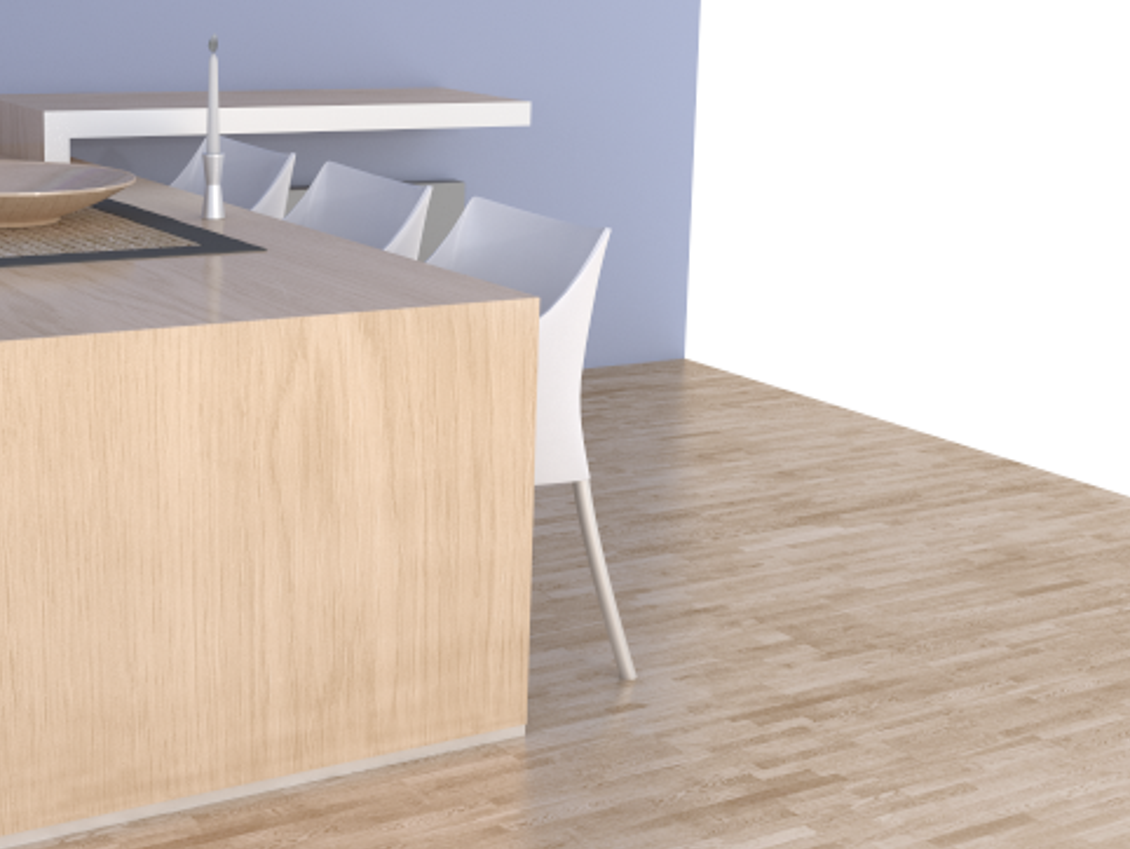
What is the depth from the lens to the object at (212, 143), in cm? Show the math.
Opposite edges: (214, 38), (213, 224)
Physical span parallel to the image plane ≈ 35.1 cm
Span in the image = √((214 - 213)² + (224 - 38)²) = 186 px
Focal length ≈ 2080 px
Distance = focal length × physical span / span in the image = 2080 × 35.1 / 186 = 392.5 cm
